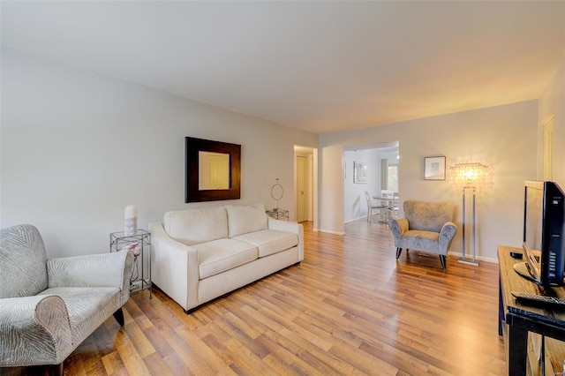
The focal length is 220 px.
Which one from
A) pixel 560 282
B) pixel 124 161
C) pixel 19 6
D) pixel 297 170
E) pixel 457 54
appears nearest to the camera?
pixel 560 282

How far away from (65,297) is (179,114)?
230cm

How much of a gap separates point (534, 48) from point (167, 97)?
12.5 ft

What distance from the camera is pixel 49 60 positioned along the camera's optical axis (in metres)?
2.13

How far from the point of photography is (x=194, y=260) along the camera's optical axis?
2.16m

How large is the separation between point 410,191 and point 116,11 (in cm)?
461

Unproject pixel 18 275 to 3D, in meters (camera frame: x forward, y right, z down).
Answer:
(1.58, -1.86, 0.62)

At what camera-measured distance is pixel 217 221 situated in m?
3.09

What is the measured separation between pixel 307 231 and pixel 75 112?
15.6 feet

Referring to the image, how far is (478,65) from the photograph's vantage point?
221cm

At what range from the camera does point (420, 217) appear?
12.3 feet

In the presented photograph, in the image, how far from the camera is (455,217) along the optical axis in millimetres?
3766

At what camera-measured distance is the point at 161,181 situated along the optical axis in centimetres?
290

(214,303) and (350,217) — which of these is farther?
(350,217)

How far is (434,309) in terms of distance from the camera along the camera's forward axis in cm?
218

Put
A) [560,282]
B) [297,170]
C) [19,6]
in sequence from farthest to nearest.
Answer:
[297,170] → [19,6] → [560,282]

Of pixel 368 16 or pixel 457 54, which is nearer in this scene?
pixel 368 16

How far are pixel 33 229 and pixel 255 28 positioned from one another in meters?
2.37

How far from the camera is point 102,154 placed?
242 cm

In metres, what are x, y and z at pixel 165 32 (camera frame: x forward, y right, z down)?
(1.73, -0.90, -1.21)

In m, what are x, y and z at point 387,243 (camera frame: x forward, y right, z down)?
(4.56, 2.15, 1.13)

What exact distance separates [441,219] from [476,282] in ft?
3.51

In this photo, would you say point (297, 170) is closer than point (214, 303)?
No
